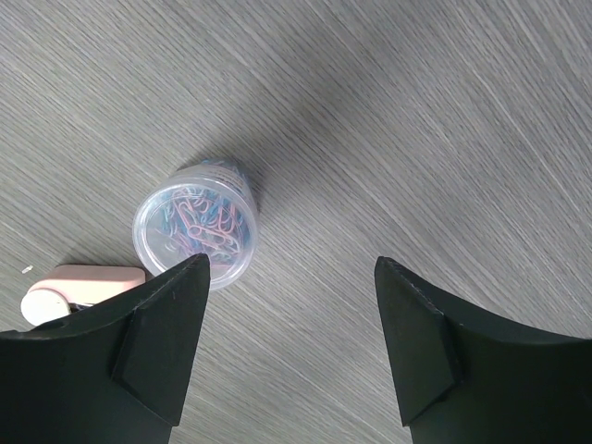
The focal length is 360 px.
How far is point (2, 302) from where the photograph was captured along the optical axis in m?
0.240

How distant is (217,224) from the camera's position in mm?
180

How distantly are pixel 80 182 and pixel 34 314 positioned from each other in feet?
0.272

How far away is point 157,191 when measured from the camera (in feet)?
0.570

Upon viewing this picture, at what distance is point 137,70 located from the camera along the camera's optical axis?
0.194m

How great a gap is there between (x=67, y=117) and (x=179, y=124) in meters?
0.062

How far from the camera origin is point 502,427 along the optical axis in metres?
0.063

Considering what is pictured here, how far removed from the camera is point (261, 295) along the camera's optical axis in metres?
0.251

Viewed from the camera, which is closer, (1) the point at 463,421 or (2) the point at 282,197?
(1) the point at 463,421

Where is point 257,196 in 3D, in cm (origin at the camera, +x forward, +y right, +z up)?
(22.5, -2.5, 1.5)

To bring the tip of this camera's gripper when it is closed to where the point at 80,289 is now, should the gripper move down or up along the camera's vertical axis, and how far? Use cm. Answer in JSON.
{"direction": "down", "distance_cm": 2.3}

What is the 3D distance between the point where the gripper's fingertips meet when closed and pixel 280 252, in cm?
9.1

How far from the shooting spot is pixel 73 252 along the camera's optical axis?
0.230 metres

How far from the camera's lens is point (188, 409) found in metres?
0.285

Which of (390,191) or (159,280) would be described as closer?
(159,280)

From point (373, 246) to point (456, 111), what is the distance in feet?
0.319

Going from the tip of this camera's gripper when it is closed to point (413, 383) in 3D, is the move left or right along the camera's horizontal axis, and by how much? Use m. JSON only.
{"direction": "right", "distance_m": 0.036}

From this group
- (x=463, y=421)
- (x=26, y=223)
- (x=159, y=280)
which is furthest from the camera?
(x=26, y=223)

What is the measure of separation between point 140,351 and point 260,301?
0.169 metres

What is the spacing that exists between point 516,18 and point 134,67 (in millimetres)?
210

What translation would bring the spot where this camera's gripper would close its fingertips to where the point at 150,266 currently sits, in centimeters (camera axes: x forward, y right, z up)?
(3.1, -7.1, -0.5)

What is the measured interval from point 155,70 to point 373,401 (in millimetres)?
286

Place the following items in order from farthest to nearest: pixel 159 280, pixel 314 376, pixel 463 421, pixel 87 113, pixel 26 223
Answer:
pixel 314 376
pixel 26 223
pixel 87 113
pixel 159 280
pixel 463 421

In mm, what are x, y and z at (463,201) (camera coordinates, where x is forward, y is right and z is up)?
(234, 108, 13)

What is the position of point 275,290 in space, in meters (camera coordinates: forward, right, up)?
(0.250, -0.015, -0.048)

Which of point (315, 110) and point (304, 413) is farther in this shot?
point (304, 413)

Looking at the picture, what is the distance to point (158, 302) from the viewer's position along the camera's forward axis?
9.6 centimetres
